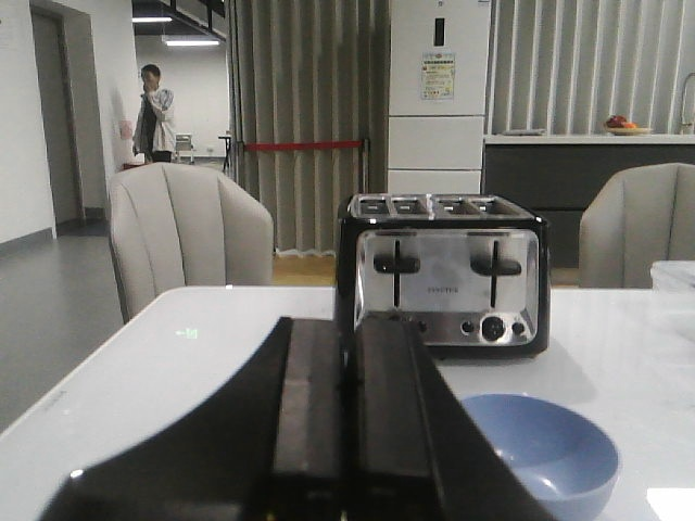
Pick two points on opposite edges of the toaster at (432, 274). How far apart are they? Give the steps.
True size ≈ 24.8 cm
Opposite edges: (336, 274), (549, 276)
Size in pixels = √((549 − 336)² + (276 − 274)²) = 213 px
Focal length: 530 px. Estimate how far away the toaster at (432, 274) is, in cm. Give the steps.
Distance from the camera = focal length × true size / size in pixels = 530 × 24.8 / 213 = 61.7 cm
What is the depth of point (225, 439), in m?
0.073
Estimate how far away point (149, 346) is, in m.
0.692
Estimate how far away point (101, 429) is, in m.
0.507
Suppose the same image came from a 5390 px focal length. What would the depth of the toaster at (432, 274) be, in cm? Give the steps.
Distance from the camera = focal length × true size / size in pixels = 5390 × 24.8 / 213 = 627.6 cm
